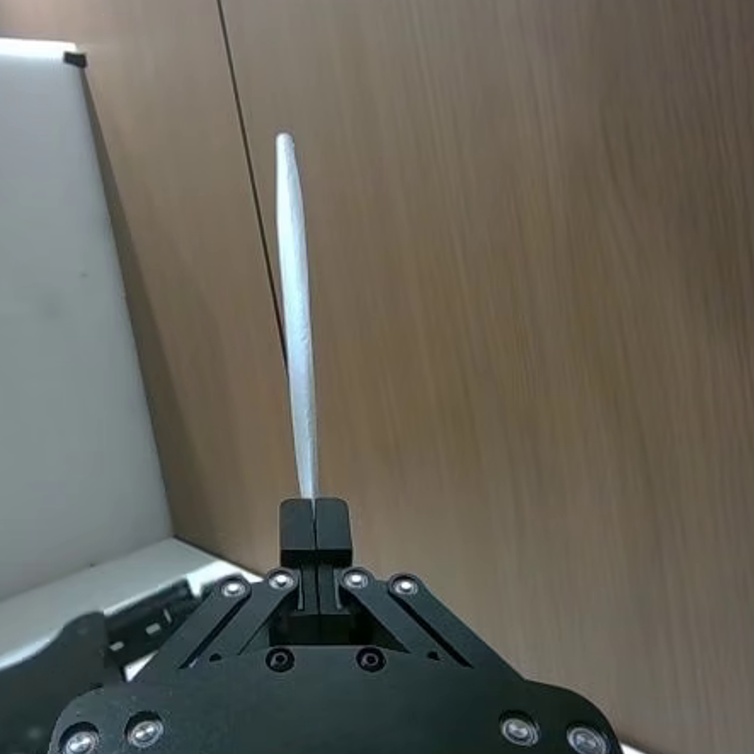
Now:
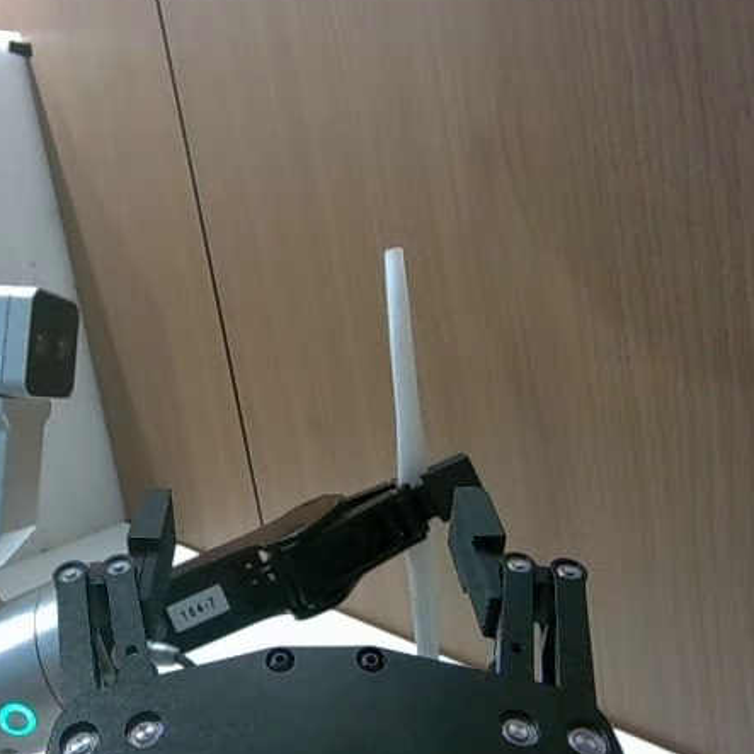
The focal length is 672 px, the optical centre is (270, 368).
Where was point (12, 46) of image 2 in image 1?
[67, 57]
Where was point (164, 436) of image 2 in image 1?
[216, 450]
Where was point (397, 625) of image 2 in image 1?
hidden
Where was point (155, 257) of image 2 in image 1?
[211, 268]
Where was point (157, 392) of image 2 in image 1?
[210, 405]
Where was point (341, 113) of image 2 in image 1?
[419, 118]
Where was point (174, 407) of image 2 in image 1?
[228, 421]
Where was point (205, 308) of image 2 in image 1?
[263, 321]
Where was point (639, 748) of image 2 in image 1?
out of view
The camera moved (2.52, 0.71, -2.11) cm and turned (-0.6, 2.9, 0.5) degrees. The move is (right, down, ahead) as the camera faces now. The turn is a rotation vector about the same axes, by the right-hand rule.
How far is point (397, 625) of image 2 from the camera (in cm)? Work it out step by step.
In image 1: hidden, so can't triangulate
Depth ≈ 54.0 cm
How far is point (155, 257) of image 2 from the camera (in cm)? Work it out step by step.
In image 1: (211, 268)
Lens distortion: small
Without the rotation = (211, 268) rotated by (0.6, -2.9, -0.5) degrees = (176, 261)
Parallax in x = 176 - 155 = 21 px
Pixels from centre = 176 - 270 = -94 px
Depth = (focal length · move right - pixels from centre · move ahead) / parallax = (672 · 2.52 - (-94) · (-2.11)) / 21 = (1693.44 - 198.34) / 21 = 1495.1 / 21 = 71.2 cm
